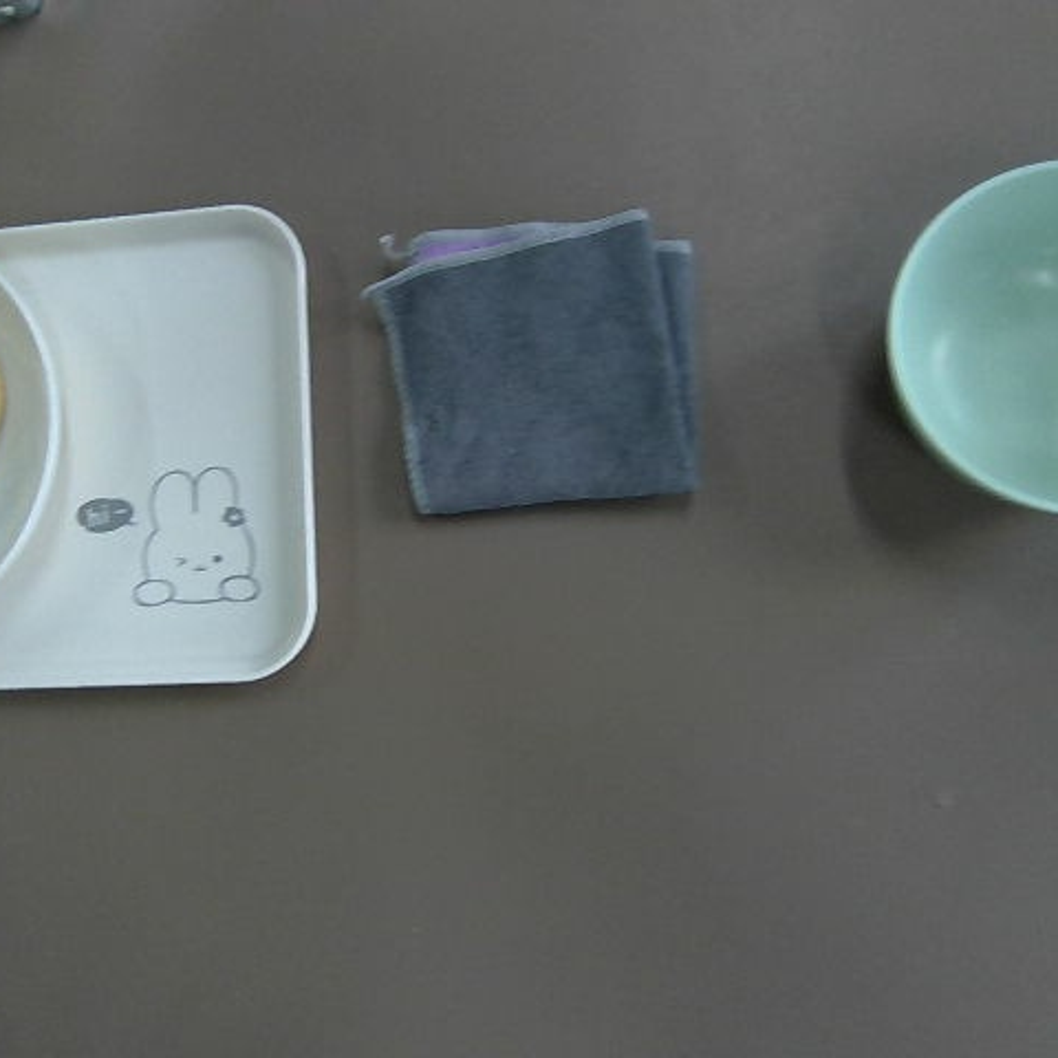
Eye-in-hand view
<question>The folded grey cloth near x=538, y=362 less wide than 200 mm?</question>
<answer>yes</answer>
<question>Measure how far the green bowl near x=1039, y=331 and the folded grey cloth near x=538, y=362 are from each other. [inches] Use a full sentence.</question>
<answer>The straight-line distance between the green bowl near x=1039, y=331 and the folded grey cloth near x=538, y=362 is 8.0 in.</answer>
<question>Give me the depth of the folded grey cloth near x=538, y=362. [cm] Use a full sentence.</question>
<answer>Looking through the camera, the folded grey cloth near x=538, y=362 is about 44.4 cm away.</answer>
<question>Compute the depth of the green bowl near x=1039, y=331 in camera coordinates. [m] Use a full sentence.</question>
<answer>The distance between the lens and the green bowl near x=1039, y=331 is 0.412 m.</answer>
